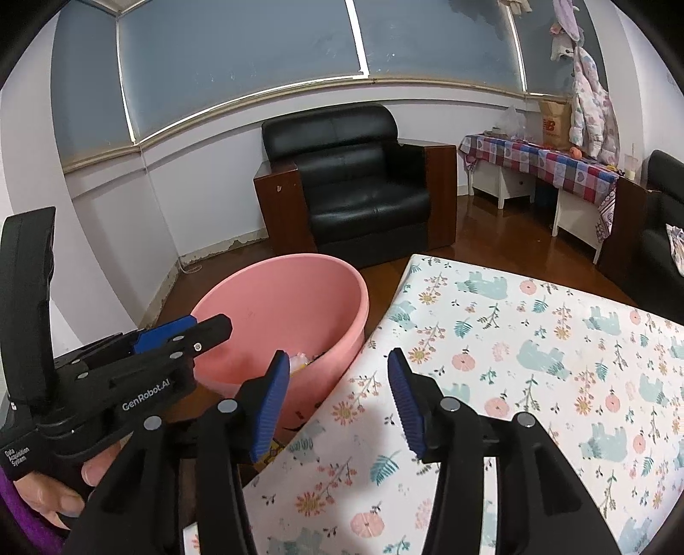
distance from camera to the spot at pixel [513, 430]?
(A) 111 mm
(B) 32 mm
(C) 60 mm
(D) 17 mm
(C) 60 mm
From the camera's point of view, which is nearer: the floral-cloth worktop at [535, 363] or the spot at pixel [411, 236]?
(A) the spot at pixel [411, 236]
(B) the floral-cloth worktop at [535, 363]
(B) the floral-cloth worktop at [535, 363]
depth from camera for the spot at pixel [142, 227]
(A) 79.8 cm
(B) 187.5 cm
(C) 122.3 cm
(C) 122.3 cm
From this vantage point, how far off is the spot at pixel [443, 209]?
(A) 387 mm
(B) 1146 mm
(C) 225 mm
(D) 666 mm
(B) 1146 mm
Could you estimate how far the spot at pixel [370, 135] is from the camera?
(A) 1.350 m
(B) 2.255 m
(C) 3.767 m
(A) 1.350 m
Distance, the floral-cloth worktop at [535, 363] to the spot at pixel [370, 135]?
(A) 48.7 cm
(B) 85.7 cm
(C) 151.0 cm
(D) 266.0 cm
(C) 151.0 cm
